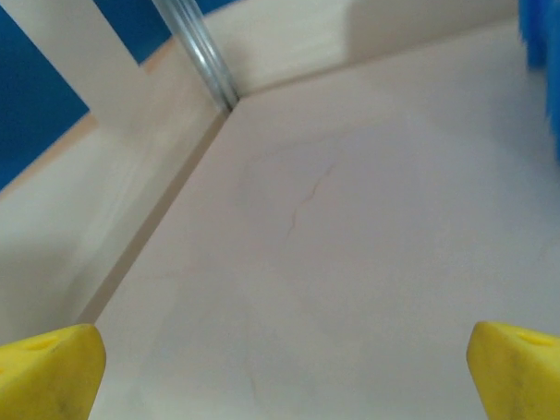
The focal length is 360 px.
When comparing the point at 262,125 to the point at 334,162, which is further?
the point at 262,125

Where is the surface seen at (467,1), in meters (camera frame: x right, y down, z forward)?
(0.231, -0.258, 0.443)

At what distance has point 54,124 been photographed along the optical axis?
375mm

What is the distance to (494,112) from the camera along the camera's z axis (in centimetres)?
31.7

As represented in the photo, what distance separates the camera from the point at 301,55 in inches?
21.71

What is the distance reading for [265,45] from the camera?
55.7 cm

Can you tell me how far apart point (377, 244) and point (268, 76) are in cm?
41.3

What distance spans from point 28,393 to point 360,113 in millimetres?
397

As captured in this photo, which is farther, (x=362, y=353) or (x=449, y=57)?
(x=449, y=57)

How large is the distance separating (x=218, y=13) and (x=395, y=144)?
36.8cm

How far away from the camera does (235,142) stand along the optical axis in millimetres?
493

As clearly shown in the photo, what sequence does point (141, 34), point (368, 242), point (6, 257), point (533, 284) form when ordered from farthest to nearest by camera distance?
point (141, 34) > point (6, 257) > point (368, 242) > point (533, 284)

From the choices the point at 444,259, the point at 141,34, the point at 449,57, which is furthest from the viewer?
the point at 141,34

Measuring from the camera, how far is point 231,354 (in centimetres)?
25.5

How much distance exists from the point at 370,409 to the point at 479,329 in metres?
0.129

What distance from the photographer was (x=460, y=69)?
0.390 metres

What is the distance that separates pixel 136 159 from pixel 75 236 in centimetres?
12.7

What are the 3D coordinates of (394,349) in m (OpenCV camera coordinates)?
(0.066, 0.081, 0.210)

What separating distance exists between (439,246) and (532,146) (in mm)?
114

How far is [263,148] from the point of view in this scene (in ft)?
1.469

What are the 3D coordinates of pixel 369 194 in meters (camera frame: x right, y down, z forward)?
(0.076, -0.014, 0.312)

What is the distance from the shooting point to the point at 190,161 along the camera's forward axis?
0.539 metres

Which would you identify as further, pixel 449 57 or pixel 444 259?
pixel 449 57
